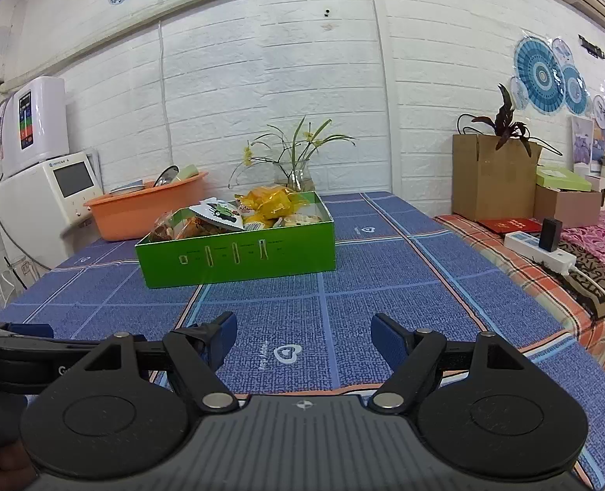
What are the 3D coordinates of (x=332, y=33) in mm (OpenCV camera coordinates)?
(85, -620, 681)

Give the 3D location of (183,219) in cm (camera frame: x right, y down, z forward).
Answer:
(-24.5, -5.4, 56.2)

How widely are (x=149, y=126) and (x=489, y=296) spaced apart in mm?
955

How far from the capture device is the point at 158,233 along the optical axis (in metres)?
0.400

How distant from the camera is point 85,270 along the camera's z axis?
1.569ft

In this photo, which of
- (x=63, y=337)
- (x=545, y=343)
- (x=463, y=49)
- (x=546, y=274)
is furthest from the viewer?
(x=463, y=49)

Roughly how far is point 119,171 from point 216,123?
38.1 cm

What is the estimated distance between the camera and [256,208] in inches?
16.53

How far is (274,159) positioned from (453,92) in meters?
0.604

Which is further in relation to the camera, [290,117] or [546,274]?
[290,117]

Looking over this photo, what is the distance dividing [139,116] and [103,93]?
18.9 cm

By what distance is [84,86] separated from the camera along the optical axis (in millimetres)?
691

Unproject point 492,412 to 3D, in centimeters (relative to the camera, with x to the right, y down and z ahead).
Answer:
(4.0, 3.6, 4.5)

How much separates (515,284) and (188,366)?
0.371 m

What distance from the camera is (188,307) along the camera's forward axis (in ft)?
1.102

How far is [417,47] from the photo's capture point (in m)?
0.687

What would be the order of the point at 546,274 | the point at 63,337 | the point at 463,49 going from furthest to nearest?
the point at 463,49
the point at 546,274
the point at 63,337

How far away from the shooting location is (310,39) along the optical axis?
27.16 inches

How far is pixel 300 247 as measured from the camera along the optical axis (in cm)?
37.6

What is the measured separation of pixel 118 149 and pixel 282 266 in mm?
792

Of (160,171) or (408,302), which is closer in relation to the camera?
(408,302)

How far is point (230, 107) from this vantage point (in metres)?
0.763
